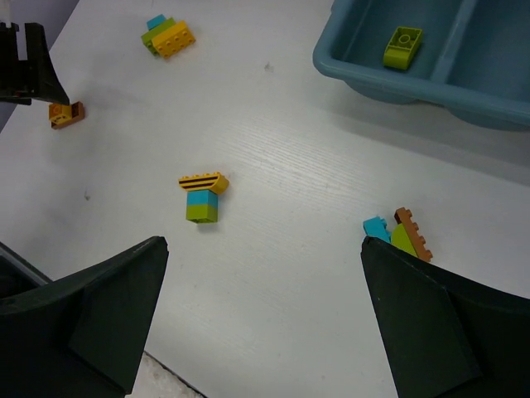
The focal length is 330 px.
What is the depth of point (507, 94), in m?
0.37
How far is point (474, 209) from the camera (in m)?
0.36
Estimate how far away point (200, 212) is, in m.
0.43
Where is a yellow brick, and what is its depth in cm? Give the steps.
Location: (177, 36)
Edges: (156, 50), (189, 30)
Size in the image = √((189 - 156)² + (50 - 30)²) = 39 px
True size ≈ 6.4 cm
Distance = focal length × true size / size in the image = 330 × 6.4 / 39 = 54.2 cm
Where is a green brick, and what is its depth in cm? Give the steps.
Location: (197, 213)
Edges: (186, 213), (217, 213)
Size in the image = 217 - 186 = 31 px
True size ≈ 4.1 cm
Distance = focal length × true size / size in the image = 330 × 4.1 / 31 = 43.6 cm
